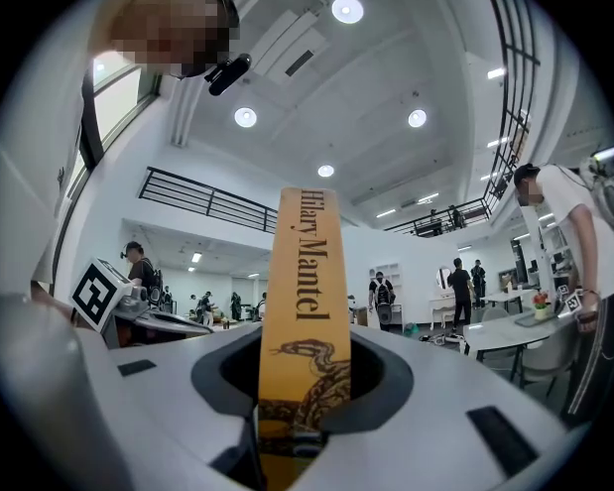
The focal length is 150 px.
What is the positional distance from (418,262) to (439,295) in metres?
1.067

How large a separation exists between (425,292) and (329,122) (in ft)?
18.555

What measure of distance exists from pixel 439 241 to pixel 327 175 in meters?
3.974

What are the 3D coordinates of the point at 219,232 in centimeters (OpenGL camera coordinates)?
(-189.3, 28.6, -298.3)

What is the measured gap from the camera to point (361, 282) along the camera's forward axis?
462.1 cm

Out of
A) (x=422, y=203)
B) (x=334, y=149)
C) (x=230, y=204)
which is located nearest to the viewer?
(x=230, y=204)

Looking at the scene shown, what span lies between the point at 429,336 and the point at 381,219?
784.5cm

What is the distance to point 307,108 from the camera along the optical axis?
3.455 meters

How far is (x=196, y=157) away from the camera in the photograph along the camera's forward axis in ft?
10.241

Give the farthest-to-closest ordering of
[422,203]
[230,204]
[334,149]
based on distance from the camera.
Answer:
[422,203], [334,149], [230,204]

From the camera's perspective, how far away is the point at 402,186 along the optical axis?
6535 millimetres

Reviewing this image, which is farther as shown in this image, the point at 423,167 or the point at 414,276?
the point at 423,167

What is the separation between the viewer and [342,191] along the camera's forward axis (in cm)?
724.8

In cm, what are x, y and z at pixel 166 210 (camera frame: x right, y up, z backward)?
(-281.7, 71.2, -230.4)

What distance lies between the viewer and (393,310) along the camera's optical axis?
330.7 cm

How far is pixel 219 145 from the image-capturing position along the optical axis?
3458mm

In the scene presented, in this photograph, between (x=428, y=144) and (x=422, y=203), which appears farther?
(x=422, y=203)

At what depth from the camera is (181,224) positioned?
2.463m

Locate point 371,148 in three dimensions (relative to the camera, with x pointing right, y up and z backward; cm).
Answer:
(238.9, 360.3, -477.8)

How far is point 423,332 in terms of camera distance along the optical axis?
2718 mm

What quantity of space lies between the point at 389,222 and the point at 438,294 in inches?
253.94

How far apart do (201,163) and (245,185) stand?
1.366 meters

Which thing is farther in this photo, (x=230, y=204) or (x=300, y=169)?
(x=300, y=169)
